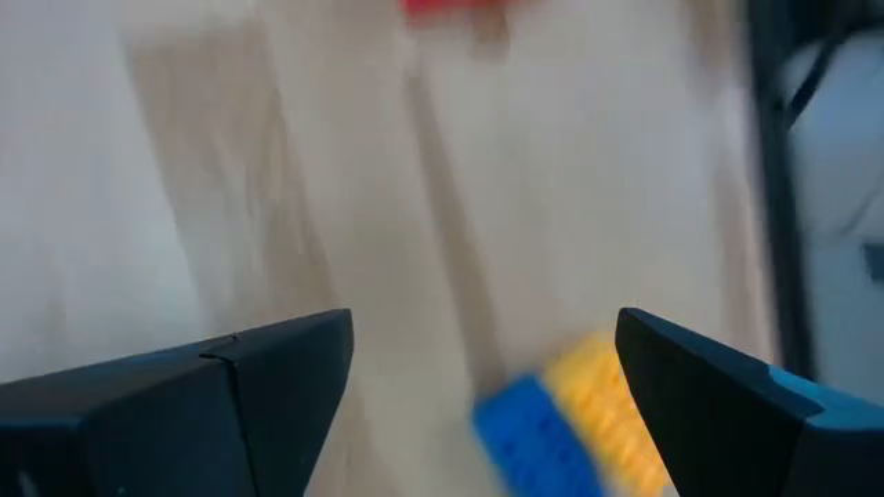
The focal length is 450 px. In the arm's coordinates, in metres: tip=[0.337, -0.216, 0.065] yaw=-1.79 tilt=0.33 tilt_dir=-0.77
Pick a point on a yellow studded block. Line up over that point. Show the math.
Yellow studded block: at (584, 380)
Going straight down, the gripper lands at: (441, 289)
Gap right in the picture ≈ 0.052 m
Gap up in the picture ≈ -0.034 m
Picture right, in the arm's axes = (cos(yaw), sin(yaw)) = (cos(-1.79), sin(-1.79)) = (-0.217, -0.976)
Picture up, in the arm's axes = (-sin(yaw), cos(yaw)) = (0.976, -0.217)
Move = gap right * picture right + gap up * picture up = 0.052 * (-0.217, -0.976) + (-0.034) * (0.976, -0.217) = (-0.044, -0.043) m
New position = tip + move = (0.337, -0.216) + (-0.044, -0.043) = (0.293, -0.259) m
Length of the move = sqrt((-0.044)^2 + (-0.043)^2) = 0.062 m
Lined up before the move (within 0.02 m)? 0.062 >= 0.02, so no
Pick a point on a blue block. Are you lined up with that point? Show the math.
Blue block: at (535, 449)
Going straight down, the gripper lands at: (441, 289)
Gap right in the picture ≈ 0.031 m
Gap up in the picture ≈ -0.058 m
Picture right, in the arm's axes = (cos(yaw), sin(yaw)) = (cos(-1.79), sin(-1.79)) = (-0.217, -0.976)
Picture up, in the arm's axes = (-sin(yaw), cos(yaw)) = (0.976, -0.217)
Move = gap right * picture right + gap up * picture up = 0.031 * (-0.217, -0.976) + (-0.058) * (0.976, -0.217) = (-0.063, -0.018) m
New position = tip + move = (0.337, -0.216) + (-0.063, -0.018) = (0.274, -0.234) m
Length of the move = sqrt((-0.063)^2 + (-0.018)^2) = 0.066 m
Lined up (within 0.02 m)? 0.066 >= 0.02, so no
